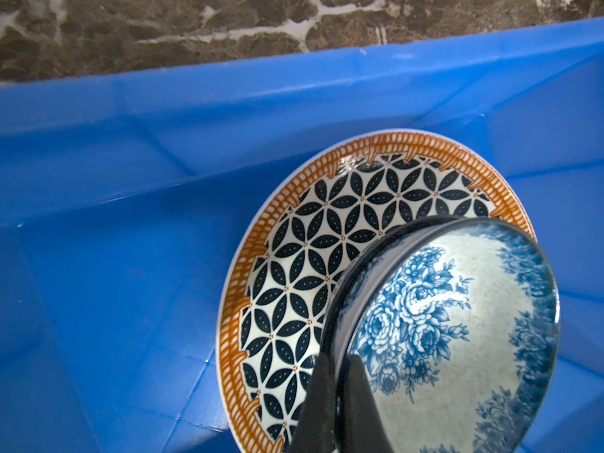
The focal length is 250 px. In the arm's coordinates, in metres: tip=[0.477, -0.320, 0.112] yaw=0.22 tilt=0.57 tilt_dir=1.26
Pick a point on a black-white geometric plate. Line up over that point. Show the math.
Black-white geometric plate: at (310, 255)
Going straight down, the gripper lands at: (301, 319)
Offset right in the image ≈ 0.005 m
Offset up in the image ≈ 0.036 m
Image right, in the arm's axes = (cos(yaw), sin(yaw)) = (cos(0.22), sin(0.22)) = (0.976, 0.218)
Image up, in the arm's axes = (-sin(yaw), cos(yaw)) = (-0.218, 0.976)
Move = offset right × image right + offset up × image up = 0.005 × (0.976, 0.218) + 0.036 × (-0.218, 0.976) = (-0.003, 0.036) m
New position = tip + move = (0.477, -0.320) + (-0.003, 0.036) = (0.474, -0.284) m
Distance to move = √((-0.003)² + 0.036²) = 0.036 m
Lined up before the move (within 0.02 m)? 0.036 ≥ 0.02, so no
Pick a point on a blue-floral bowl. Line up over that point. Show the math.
Blue-floral bowl: at (448, 333)
Going straight down, the gripper lands at: (301, 319)
Offset right in the image ≈ 0.077 m
Offset up in the image ≈ -0.005 m
Image right, in the arm's axes = (cos(yaw), sin(yaw)) = (cos(0.22), sin(0.22)) = (0.976, 0.218)
Image up, in the arm's axes = (-sin(yaw), cos(yaw)) = (-0.218, 0.976)
Move = offset right × image right + offset up × image up = 0.077 × (0.976, 0.218) + (-0.005) × (-0.218, 0.976) = (0.076, 0.012) m
New position = tip + move = (0.477, -0.320) + (0.076, 0.012) = (0.553, -0.308) m
Distance to move = √(0.076² + 0.012²) = 0.077 m
Lined up before the move (within 0.02 m)? 0.077 ≥ 0.02, so no
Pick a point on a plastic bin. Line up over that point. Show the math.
Plastic bin: at (135, 157)
Going straight down, the gripper lands at: (301, 319)
Offset right in the image ≈ -0.073 m
Offset up in the image ≈ 0.078 m
Image right, in the arm's axes = (cos(yaw), sin(yaw)) = (cos(0.22), sin(0.22)) = (0.976, 0.218)
Image up, in the arm's axes = (-sin(yaw), cos(yaw)) = (-0.218, 0.976)
Move = offset right × image right + offset up × image up = -0.073 × (0.976, 0.218) + 0.078 × (-0.218, 0.976) = (-0.088, 0.060) m
New position = tip + move = (0.477, -0.320) + (-0.088, 0.060) = (0.389, -0.260) m
Distance to move = √((-0.088)² + 0.060²) = 0.107 m
Lined up before the move (within 0.02 m)? 0.107 ≥ 0.02, so no
